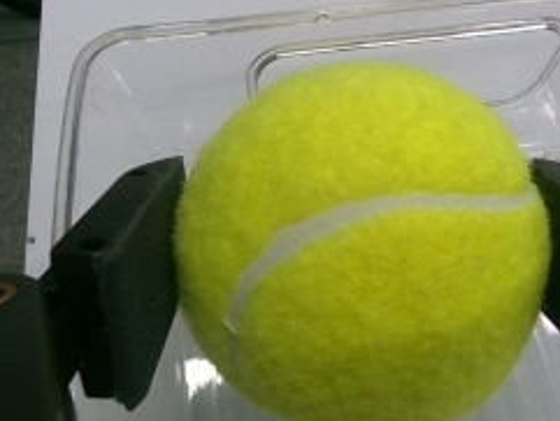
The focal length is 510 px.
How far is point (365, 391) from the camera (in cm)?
8.1
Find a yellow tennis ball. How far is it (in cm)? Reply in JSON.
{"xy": [363, 247], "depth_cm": 7.5}
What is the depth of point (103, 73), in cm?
11.4
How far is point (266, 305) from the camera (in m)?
0.080
